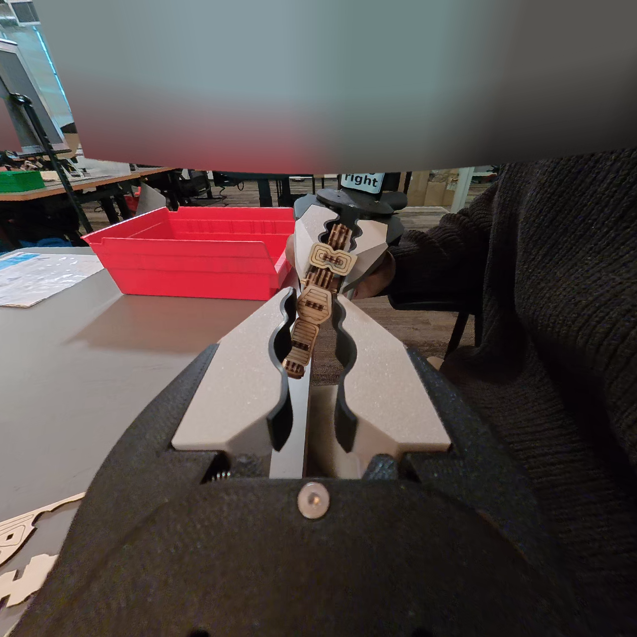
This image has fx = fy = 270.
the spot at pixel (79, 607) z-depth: 3.8 centimeters
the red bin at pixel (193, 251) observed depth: 38.7 centimeters
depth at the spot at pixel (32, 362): 32.5 centimeters
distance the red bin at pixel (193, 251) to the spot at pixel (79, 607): 40.3 centimeters
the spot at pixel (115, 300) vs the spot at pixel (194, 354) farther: The spot at pixel (115, 300)
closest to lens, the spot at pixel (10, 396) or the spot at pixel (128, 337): The spot at pixel (10, 396)
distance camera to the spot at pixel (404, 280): 35.6 centimeters
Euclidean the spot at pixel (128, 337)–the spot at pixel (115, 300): 12.9 centimeters
